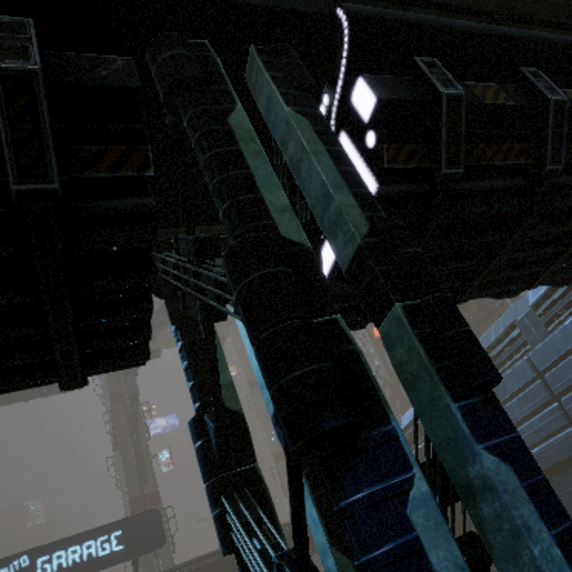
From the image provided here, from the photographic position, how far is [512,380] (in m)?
18.1

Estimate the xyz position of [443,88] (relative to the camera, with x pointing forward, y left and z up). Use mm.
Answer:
(4002, -1325, 1637)

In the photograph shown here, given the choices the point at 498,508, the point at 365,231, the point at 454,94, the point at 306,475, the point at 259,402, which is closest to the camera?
the point at 498,508

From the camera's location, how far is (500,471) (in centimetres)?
249

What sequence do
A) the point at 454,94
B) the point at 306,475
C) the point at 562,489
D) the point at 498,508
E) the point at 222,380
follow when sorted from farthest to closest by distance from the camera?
1. the point at 562,489
2. the point at 222,380
3. the point at 306,475
4. the point at 454,94
5. the point at 498,508

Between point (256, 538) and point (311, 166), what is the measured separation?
3048 mm

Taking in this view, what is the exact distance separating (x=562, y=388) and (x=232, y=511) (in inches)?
612

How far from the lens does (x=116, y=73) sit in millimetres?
3222

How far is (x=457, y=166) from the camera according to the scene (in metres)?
4.15

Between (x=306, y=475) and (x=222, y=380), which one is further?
(x=222, y=380)

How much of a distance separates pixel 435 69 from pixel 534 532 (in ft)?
11.8

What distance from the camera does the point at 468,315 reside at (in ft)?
115

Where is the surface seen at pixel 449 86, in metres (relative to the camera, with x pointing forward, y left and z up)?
(4.05, -1.39, 1.67)

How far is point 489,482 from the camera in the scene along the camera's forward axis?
2464mm

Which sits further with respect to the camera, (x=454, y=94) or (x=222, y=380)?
(x=222, y=380)

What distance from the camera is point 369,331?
160ft

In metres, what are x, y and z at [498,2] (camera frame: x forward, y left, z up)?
(5.17, -2.32, 3.06)

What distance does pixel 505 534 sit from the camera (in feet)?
7.91

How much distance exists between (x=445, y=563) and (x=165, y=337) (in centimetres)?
6374

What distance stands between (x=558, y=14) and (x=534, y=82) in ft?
5.67

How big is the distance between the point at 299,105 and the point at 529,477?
10.8 ft

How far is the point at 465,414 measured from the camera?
8.72ft

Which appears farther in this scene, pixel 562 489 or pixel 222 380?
pixel 562 489
